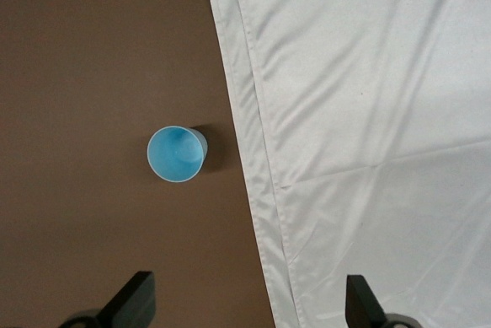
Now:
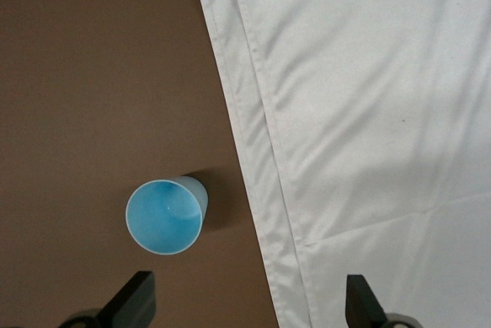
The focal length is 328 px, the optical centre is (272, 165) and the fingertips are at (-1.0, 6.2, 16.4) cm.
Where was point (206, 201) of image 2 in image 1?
[206, 150]
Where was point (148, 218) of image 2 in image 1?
[162, 158]
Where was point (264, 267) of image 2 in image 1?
[249, 203]
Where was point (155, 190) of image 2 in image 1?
[169, 136]
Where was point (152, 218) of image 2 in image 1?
[165, 158]
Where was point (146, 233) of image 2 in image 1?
[160, 167]
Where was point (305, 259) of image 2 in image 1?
[280, 198]
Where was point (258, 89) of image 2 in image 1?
[250, 63]
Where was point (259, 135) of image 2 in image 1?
[249, 99]
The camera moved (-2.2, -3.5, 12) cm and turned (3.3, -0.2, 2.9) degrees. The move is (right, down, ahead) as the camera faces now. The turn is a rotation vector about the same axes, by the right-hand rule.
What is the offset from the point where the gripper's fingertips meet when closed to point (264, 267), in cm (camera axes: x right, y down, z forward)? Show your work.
Match in image 1: (249, 203)
Lens distortion: small
Without the rotation = (249, 203) rotated by (-3.3, 0.2, -2.9) degrees = (252, 223)
Parallax in y = 223 - 267 = -44 px
Pixels from centre = 223 - 165 = 58 px
Depth = (focal length * move down - pixels from centre * move ahead) / parallax = (328 * (-3.5) - 58 * 12) / (-44) = (-1148 - 696) / (-44) = -1844 / (-44) = 41.9 cm
Right of the camera = (x - centre x) * depth / focal length = (264 - 272) * 41.9 / 328 = -1.0 cm
Down from the camera = (y - centre y) * depth / focal length = (267 - 165) * 41.9 / 328 = 13.0 cm
Offset = (right, down, depth) - fingertips = (-1.0, 13.0, 41.9) - (-1.0, 6.2, 16.4) = (0.0, 6.8, 25.5) cm
Between the fingers? no
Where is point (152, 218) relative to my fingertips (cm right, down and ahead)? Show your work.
Match in image 1: (165, 158)
Lens distortion: small
Without the rotation = (165, 158) rotated by (-3.3, 0.2, -2.9) degrees = (166, 182)
Parallax in y = 182 - 218 = -36 px
Pixels from centre = 182 - 165 = 17 px
Depth = (focal length * move down - pixels from centre * move ahead) / parallax = (328 * (-3.5) - 17 * 12) / (-36) = (-1148 - 204) / (-36) = -1352 / (-36) = 37.6 cm
Right of the camera = (x - centre x) * depth / focal length = (152 - 272) * 37.6 / 328 = -13.8 cm
Down from the camera = (y - centre y) * depth / focal length = (218 - 165) * 37.6 / 328 = 6.1 cm
Offset = (right, down, depth) - fingertips = (-13.8, 6.1, 37.6) - (-1.0, 6.2, 16.4) = (-12.8, -0.1, 21.2) cm
Between the fingers? no
